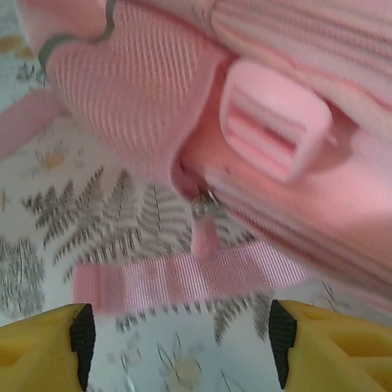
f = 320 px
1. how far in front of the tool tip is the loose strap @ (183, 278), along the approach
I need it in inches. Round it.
2in
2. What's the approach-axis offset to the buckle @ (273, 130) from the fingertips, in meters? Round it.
0.02m
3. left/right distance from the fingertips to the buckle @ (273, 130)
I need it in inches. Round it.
right by 1in
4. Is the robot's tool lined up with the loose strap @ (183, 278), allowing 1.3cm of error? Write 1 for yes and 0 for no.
0
